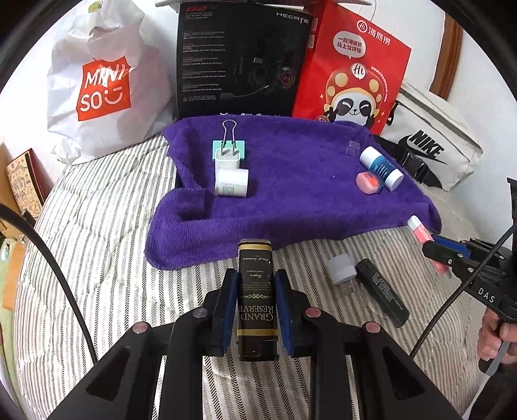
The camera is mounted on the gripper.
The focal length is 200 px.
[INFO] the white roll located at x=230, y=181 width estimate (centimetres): 3.0
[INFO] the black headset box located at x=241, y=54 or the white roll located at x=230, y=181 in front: white roll
